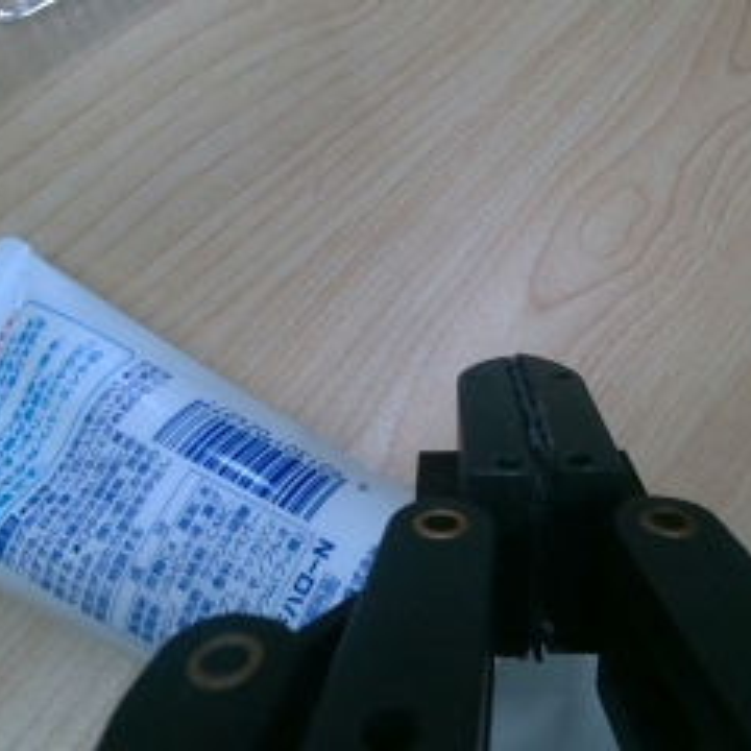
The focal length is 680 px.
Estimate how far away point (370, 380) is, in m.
0.147
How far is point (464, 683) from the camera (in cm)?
5.2
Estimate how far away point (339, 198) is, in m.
0.164
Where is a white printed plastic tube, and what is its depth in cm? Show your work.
Position in the image: (42, 445)
Opposite edges: (26, 598), (182, 357)
Apparent span = sqrt((182 - 26)**2 + (598 - 357)**2) = 287 px
True span ~ 5.1 cm
Depth = focal length * true span / apparent span = 680 * 5.1 / 287 = 12.1 cm
